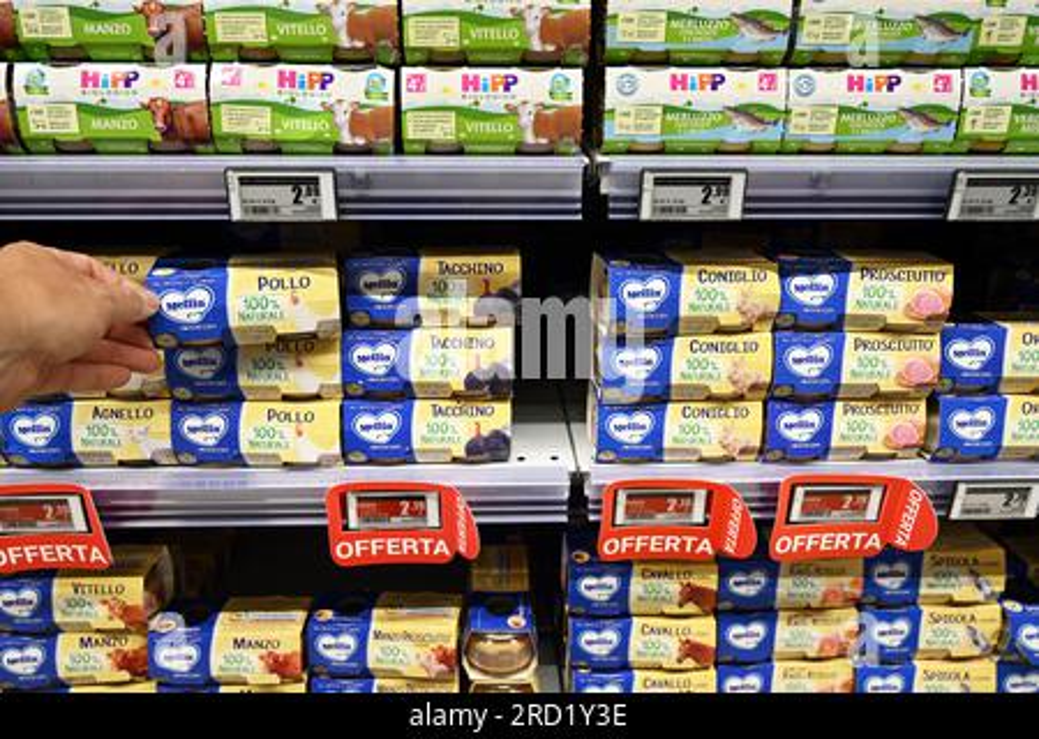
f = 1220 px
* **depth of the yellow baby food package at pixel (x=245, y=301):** 88.5 centimeters.
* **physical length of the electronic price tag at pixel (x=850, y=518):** 12.1 centimeters.
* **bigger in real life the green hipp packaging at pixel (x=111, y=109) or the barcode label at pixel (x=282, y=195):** The green hipp packaging.
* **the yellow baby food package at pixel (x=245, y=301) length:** 12.9 centimeters.
